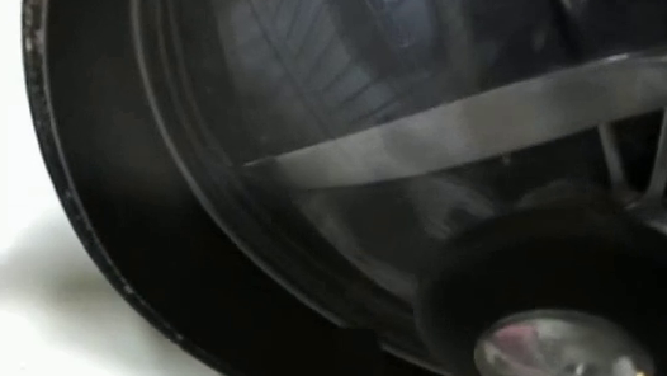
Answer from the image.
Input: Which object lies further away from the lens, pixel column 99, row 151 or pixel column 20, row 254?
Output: pixel column 20, row 254
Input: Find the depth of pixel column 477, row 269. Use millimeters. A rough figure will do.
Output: 143
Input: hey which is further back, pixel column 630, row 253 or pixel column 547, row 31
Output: pixel column 547, row 31
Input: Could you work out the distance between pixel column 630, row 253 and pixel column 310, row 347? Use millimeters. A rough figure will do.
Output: 122
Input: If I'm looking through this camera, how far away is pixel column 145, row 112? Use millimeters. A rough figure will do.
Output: 205
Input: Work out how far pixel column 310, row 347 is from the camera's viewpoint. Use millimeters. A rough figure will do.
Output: 242
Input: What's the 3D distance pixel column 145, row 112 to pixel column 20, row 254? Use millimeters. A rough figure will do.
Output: 128
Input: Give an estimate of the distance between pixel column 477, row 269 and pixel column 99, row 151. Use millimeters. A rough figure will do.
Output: 93
